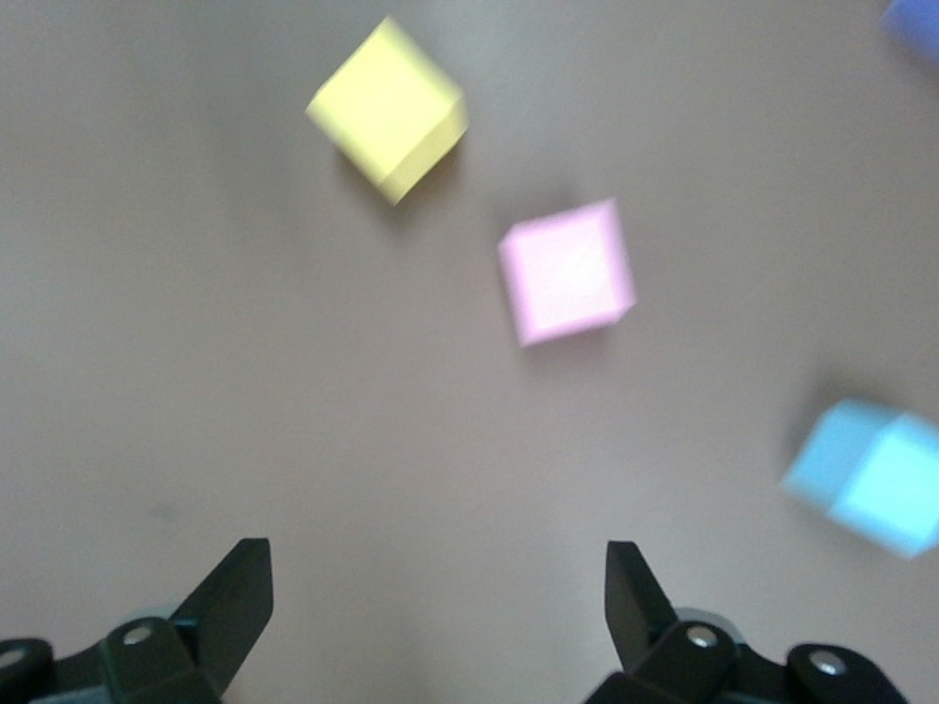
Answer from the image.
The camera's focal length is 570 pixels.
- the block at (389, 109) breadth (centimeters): 7.8
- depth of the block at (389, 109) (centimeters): 32.2
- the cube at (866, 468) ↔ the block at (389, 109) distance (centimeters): 34.5
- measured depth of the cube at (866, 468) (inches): 12.9
